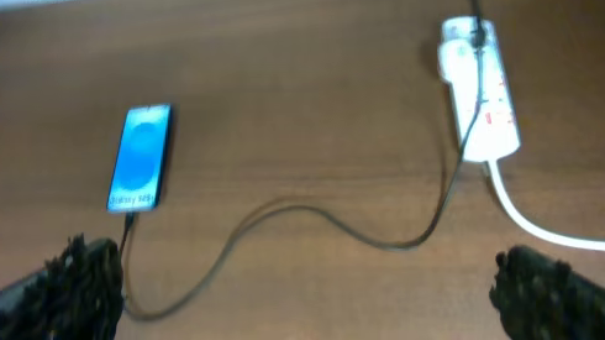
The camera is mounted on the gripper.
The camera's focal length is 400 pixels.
Q: Please report the distance between the lens and the phone at (136,184).
A: I'd estimate 553 mm.
Q: So how long's the phone at (136,184)?
A: Probably 156 mm.
